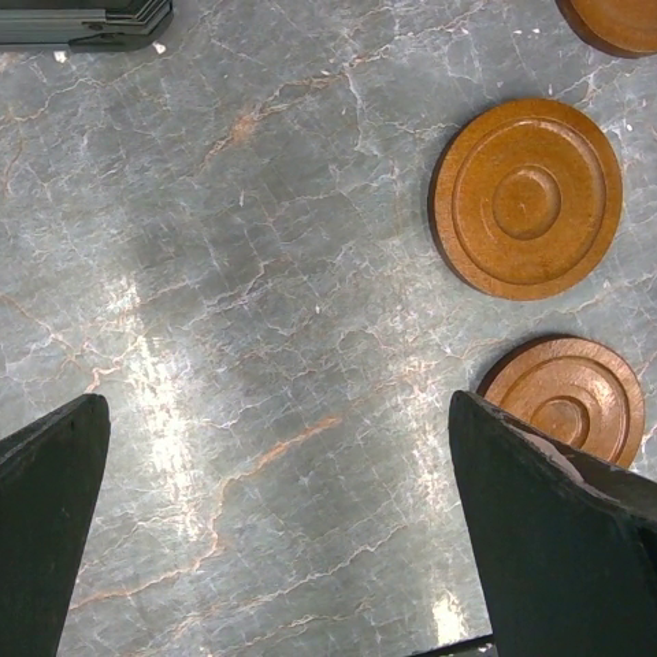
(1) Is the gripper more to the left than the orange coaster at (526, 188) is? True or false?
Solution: True.
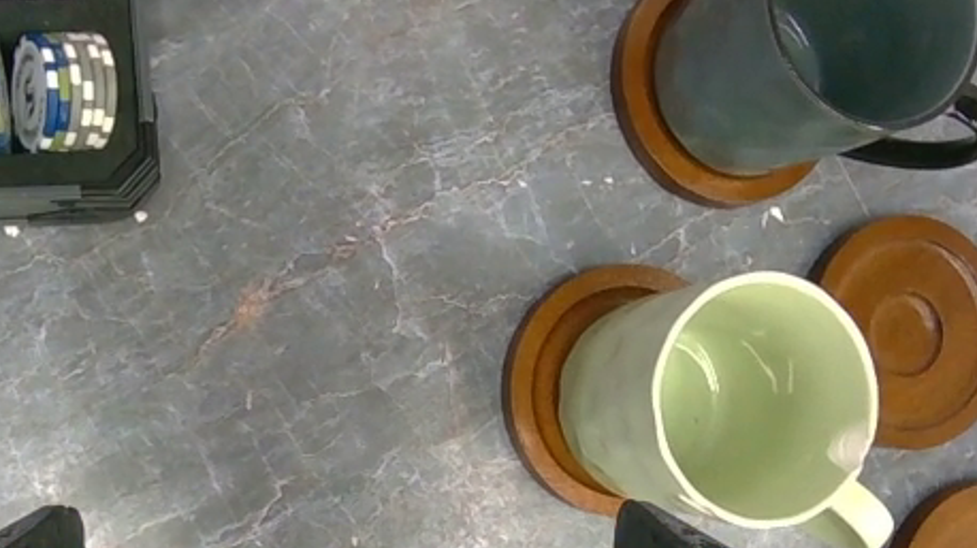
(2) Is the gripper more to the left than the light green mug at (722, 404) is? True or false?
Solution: True.
